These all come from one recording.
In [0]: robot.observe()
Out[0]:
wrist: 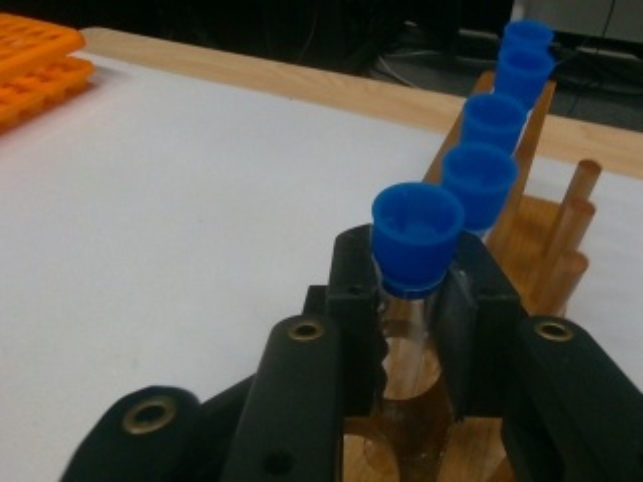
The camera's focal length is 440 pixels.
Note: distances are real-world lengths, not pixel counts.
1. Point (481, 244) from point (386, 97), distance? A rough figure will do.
35 centimeters
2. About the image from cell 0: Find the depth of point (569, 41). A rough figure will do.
172 centimeters
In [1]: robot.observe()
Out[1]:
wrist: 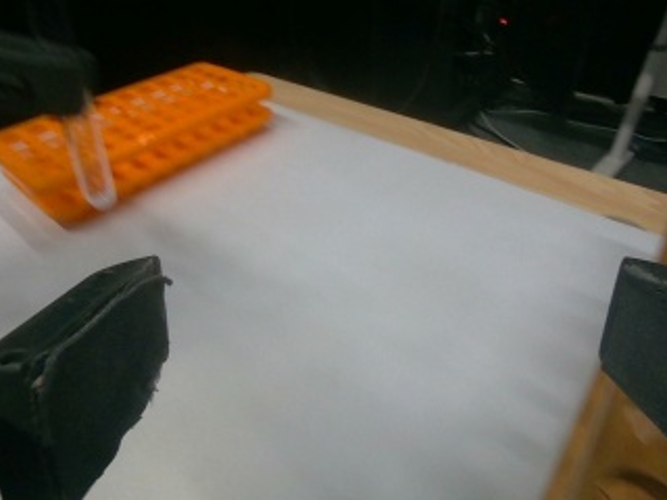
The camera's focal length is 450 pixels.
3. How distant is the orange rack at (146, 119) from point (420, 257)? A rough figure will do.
28 centimeters
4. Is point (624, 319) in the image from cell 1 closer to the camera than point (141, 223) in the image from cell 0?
yes
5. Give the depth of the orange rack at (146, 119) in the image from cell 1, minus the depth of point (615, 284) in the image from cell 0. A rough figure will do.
20 centimeters
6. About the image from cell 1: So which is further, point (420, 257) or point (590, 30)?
point (590, 30)
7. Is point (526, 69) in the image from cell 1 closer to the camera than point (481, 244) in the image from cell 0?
no
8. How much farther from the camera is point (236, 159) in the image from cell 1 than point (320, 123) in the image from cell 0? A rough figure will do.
10 centimeters
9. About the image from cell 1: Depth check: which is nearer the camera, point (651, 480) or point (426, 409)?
point (651, 480)
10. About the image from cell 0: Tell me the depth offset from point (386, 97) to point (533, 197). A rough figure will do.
-17 centimeters
